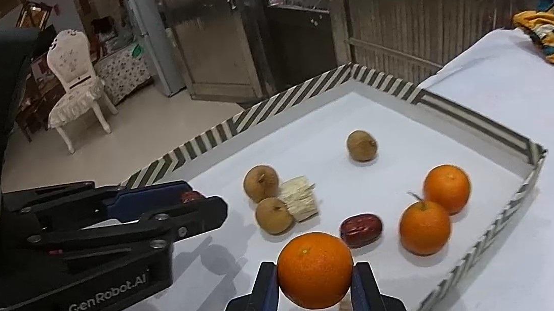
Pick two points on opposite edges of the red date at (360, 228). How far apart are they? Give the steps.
True size ≈ 1.9 cm
Edges: (357, 215), (365, 245)
Size in pixels = √((365 − 357)² + (245 − 215)²) = 31 px
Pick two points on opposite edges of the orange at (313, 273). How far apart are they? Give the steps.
True size ≈ 3.0 cm
Edges: (309, 308), (319, 232)
Size in pixels = √((319 − 309)² + (308 − 232)²) = 77 px
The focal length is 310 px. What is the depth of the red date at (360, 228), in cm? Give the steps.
Distance from the camera = focal length × true size / size in pixels = 310 × 1.9 / 31 = 19.0 cm
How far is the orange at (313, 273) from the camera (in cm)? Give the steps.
Distance from the camera = focal length × true size / size in pixels = 310 × 3.0 / 77 = 12.1 cm
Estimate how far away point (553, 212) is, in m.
0.183
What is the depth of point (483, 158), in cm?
23.3
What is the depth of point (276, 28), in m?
1.649
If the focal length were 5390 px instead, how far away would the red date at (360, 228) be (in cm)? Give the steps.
Distance from the camera = focal length × true size / size in pixels = 5390 × 1.9 / 31 = 330.4 cm
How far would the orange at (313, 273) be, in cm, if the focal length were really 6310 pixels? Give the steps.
Distance from the camera = focal length × true size / size in pixels = 6310 × 3.0 / 77 = 245.8 cm
